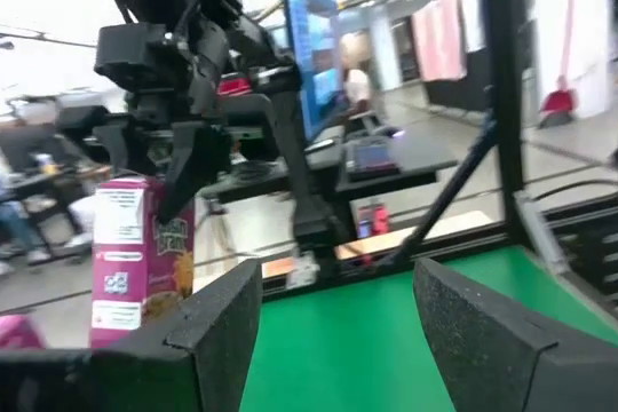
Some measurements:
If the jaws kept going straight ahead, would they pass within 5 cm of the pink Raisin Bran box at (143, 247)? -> No
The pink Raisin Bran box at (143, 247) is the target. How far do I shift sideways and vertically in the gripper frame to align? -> Left: 120 mm, down: 54 mm
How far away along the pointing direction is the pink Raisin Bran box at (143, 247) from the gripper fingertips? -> 129 mm
